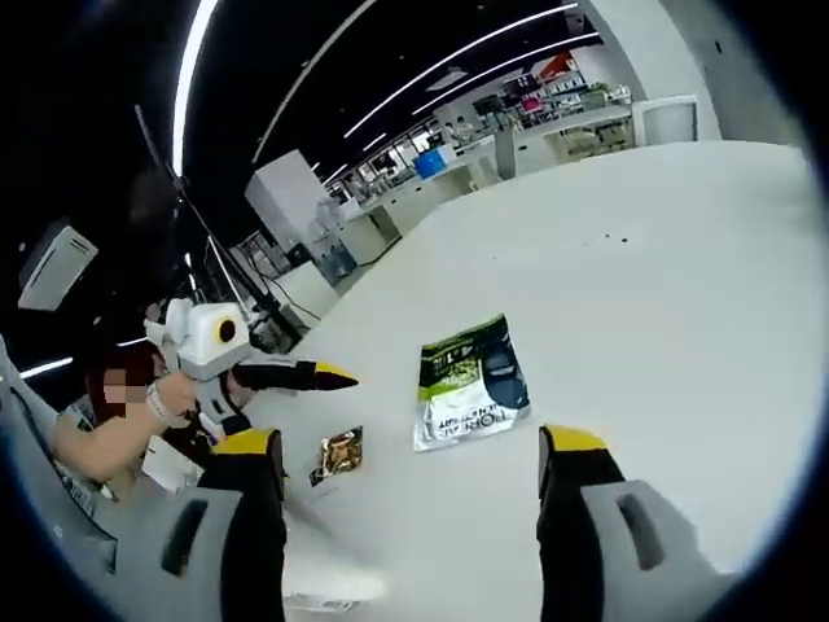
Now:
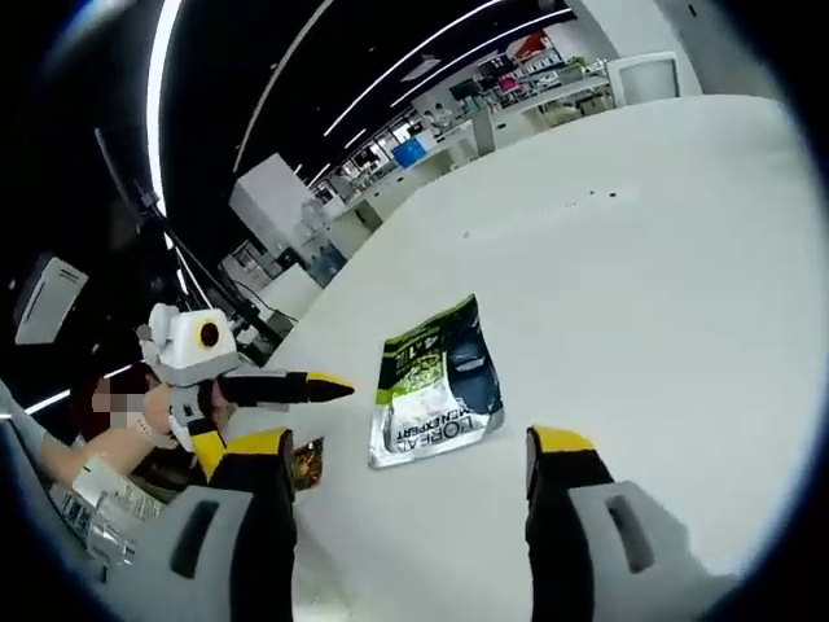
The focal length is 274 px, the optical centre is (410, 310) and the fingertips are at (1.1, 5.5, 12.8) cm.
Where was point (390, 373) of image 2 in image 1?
[429, 374]
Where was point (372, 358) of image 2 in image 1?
[411, 361]
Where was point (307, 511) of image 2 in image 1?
[346, 493]
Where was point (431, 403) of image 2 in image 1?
[469, 400]
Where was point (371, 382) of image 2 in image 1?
[411, 381]
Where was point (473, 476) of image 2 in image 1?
[504, 460]
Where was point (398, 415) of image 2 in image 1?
[439, 408]
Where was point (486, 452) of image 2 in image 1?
[516, 437]
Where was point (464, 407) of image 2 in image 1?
[497, 403]
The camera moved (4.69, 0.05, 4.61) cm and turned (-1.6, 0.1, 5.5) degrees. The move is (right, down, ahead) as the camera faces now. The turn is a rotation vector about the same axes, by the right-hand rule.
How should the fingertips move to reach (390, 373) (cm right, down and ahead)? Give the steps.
In image 1: (429, 374)
Lens distortion: small
Without the rotation = (429, 374) rotated by (1.6, -0.1, -5.5) degrees = (434, 364)
Parallax in x = 434 - 390 = 44 px
Pixels from centre = 434 - 410 = 24 px
Depth = (focal length * move right - pixels from centre * move ahead) / parallax = (274 * 4.69 - 24 * 4.61) / 44 = (1285.06 - 110.64) / 44 = 1174.42 / 44 = 26.7 cm
Right of the camera ≈ -2.0 cm
Down from the camera ≈ 6.4 cm
From the fingertips = (right, down, depth) - fingertips = (-2.0, 6.4, 26.7) - (1.1, 5.5, 12.8) = (-3.1, 0.9, 13.9) cm
Between the fingers? no
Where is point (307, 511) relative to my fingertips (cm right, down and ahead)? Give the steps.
In image 1: (346, 493)
Lens distortion: too large to triangulate
Estimated depth ≈ 18.6 cm
Right of the camera ≈ -9.4 cm
Down from the camera ≈ 18.3 cm
From the fingertips = (right, down, depth) - fingertips = (-9.4, 18.3, 18.6) - (1.1, 5.5, 12.8) = (-10.5, 12.8, 5.8) cm
Between the fingers? no
